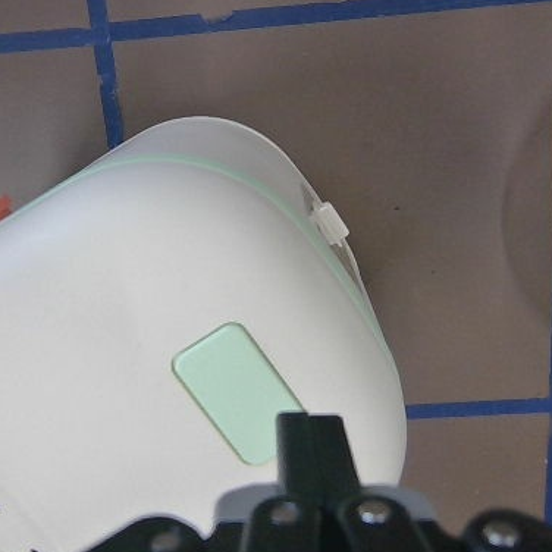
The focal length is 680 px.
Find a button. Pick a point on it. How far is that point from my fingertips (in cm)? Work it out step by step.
Where the fingertips would meet: pixel (310, 460), depth ≈ 16.0 cm
Button: pixel (238, 394), depth ≈ 20.6 cm
Forward = object depth − fingertip depth = 20.6 − 16.0 = 4.6 cm
Right of the fingertips ≈ -1.9 cm
Down from the fingertips ≈ -0.3 cm
Straight-line distance = √(forward² + right² + down²) = √(4.6² + (-1.9)² + (-0.3)²) = 5.0 cm
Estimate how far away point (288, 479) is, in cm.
12.8
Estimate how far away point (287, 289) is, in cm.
20.6
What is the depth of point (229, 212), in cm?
20.7
